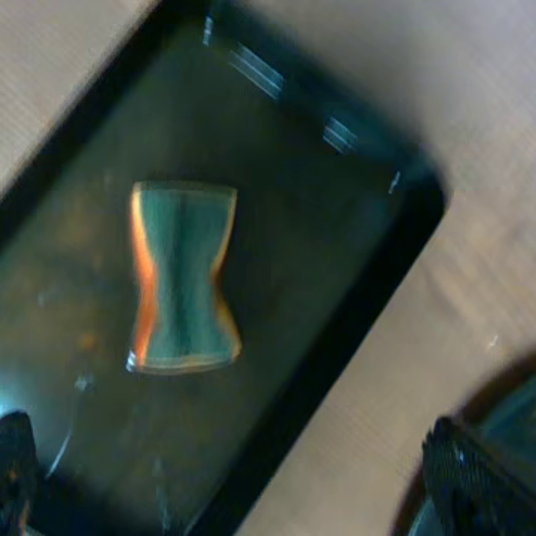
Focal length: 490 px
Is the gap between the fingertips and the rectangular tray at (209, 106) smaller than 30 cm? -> yes
